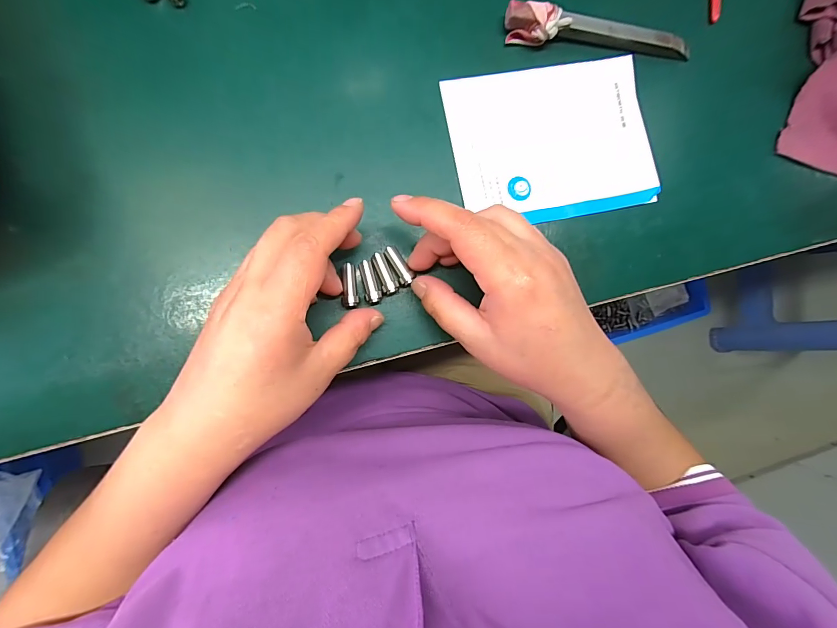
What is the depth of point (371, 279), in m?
0.239
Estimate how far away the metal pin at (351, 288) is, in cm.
24.0
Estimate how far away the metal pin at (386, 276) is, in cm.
24.6
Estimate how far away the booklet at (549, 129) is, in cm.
26.5
